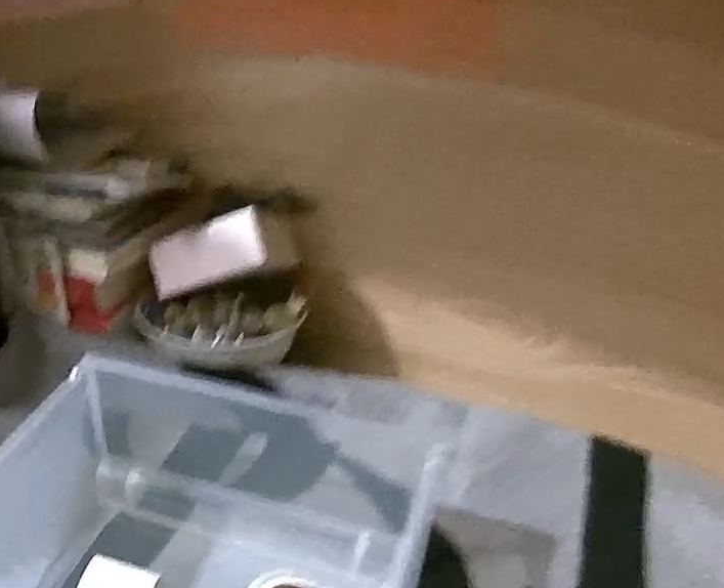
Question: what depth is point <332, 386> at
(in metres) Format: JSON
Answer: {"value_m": 0.382}

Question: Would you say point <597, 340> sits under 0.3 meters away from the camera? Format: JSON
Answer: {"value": false}

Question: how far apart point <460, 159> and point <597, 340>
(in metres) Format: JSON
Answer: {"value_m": 0.142}

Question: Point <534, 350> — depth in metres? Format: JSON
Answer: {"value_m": 0.410}

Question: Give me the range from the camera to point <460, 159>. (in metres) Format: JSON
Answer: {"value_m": 0.380}

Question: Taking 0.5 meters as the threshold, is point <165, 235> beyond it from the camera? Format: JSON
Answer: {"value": false}

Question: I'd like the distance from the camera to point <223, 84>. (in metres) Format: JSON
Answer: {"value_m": 0.399}

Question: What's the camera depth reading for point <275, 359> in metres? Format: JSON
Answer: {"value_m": 0.384}

